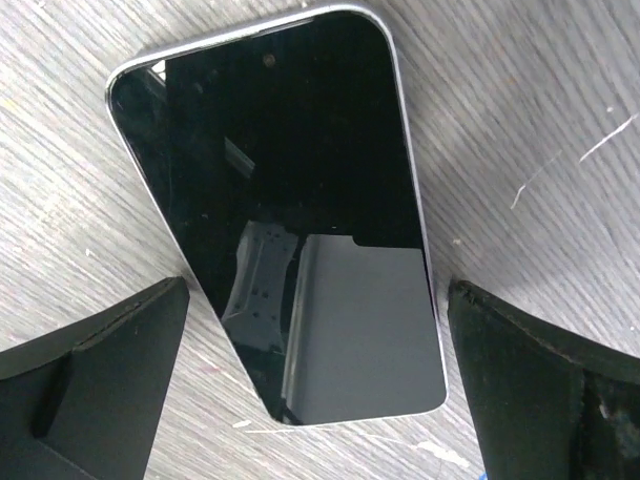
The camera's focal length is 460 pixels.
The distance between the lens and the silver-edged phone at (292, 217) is 12.8 centimetres.
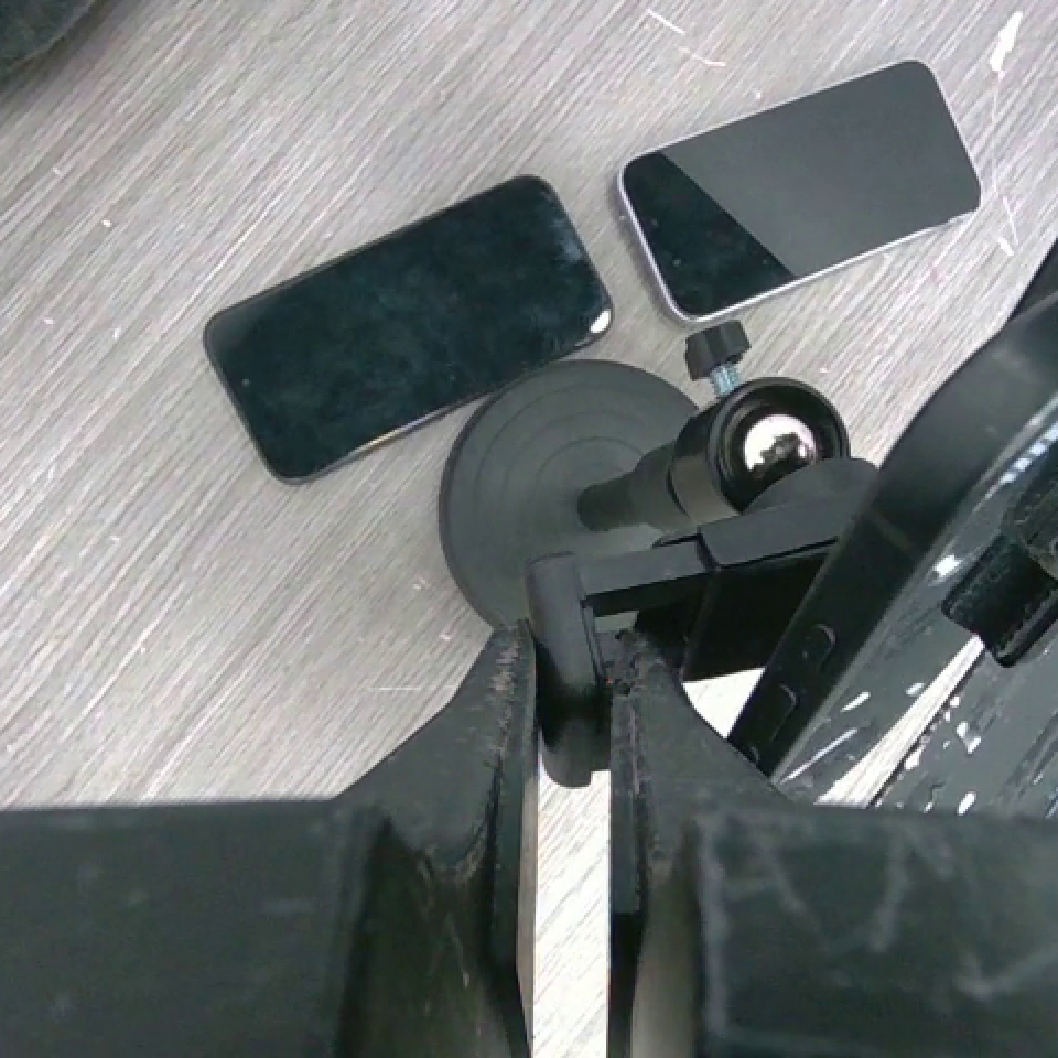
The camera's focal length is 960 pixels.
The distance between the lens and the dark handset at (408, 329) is 36.4 centimetres.
